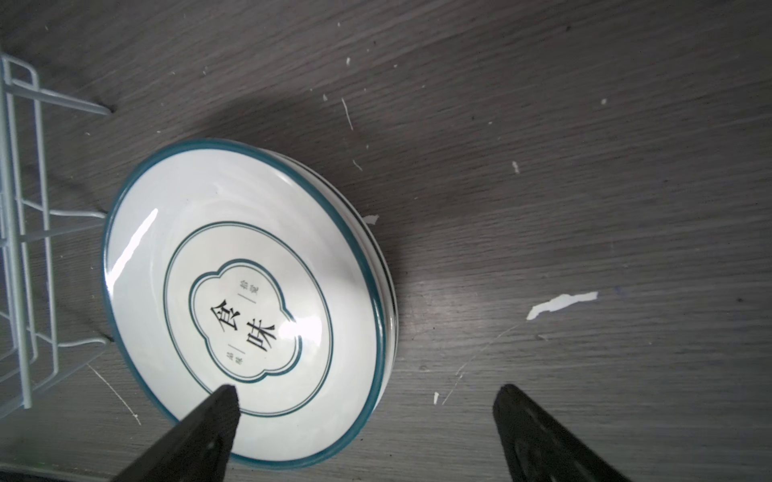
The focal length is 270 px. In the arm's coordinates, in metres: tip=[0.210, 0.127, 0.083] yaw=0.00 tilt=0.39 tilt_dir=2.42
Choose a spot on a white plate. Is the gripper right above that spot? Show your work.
White plate: pixel (242, 297)
Going straight down, the gripper lands at: (398, 334)
Gap right in the image: about -0.088 m
Gap up in the image: about 0.010 m
Image right, in the arm's axes = (cos(yaw), sin(yaw)) = (cos(0.00), sin(0.00)) = (1.000, 0.000)
Image up, in the arm's axes = (-sin(yaw), cos(yaw)) = (0.000, 1.000)
Move = gap right * image right + gap up * image up = -0.088 * (1.000, 0.000) + 0.010 * (0.000, 1.000) = (-0.088, 0.010) m
Goal = tip + move = (0.210, 0.127) + (-0.088, 0.010) = (0.122, 0.137) m
Distance to move = sqrt((-0.088)^2 + 0.010^2) = 0.089 m
Lined up (within 0.02 m)? 0.089 >= 0.02, so no
